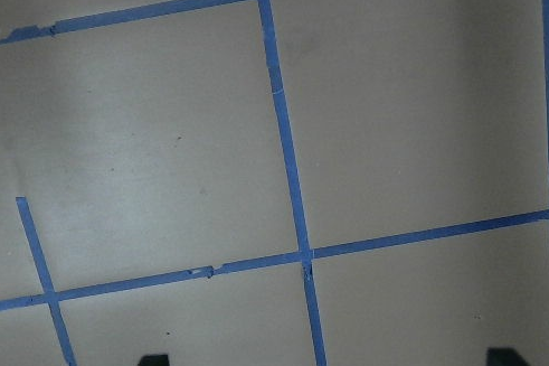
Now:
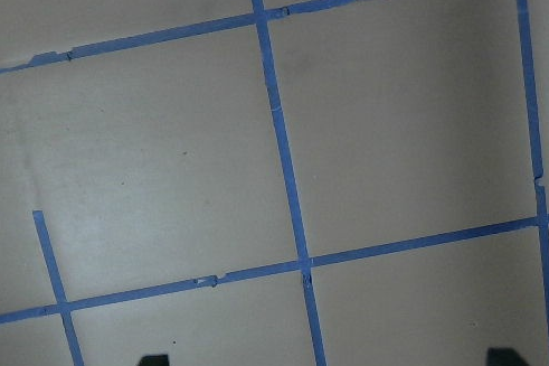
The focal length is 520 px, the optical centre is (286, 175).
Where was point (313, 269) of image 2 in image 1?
[314, 261]
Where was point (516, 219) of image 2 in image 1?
[527, 212]
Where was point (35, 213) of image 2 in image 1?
[18, 199]
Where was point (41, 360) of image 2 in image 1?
[29, 351]
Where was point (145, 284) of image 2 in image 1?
[138, 275]
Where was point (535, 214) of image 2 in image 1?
[547, 207]
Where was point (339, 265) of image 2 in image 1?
[341, 257]
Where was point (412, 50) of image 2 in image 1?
[426, 31]
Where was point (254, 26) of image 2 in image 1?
[255, 1]
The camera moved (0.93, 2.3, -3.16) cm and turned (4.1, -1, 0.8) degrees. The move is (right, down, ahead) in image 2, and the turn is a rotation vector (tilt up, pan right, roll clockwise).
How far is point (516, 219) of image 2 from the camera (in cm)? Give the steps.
Same point in image 1: (527, 212)
Lens distortion: small
With the camera's turn undone = (527, 212) rotated by (-4.1, 1, -0.8) degrees = (541, 247)
Shift in y = 247 - 219 = 28 px
Pixels from centre = 247 - 175 = 72 px
Depth = (focal length × move down - pixels from centre × move ahead) / shift = (520 × 2.3 - 72 × (-3.16)) / 28 = (1196 - (-227.52)) / 28 = 1423.52 / 28 = 50.8 cm
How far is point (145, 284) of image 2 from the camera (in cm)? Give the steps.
Same point in image 1: (138, 275)
Lens distortion: small
With the camera's turn undone = (138, 275) rotated by (-4.1, 1, -0.8) degrees = (147, 316)
Shift in y = 316 - 284 = 32 px
Pixels from centre = 316 - 175 = 141 px
Depth = (focal length × move down - pixels from centre × move ahead) / shift = (520 × 2.3 - 141 × (-3.16)) / 32 = (1196 - (-445.56)) / 32 = 1641.56 / 32 = 51.3 cm
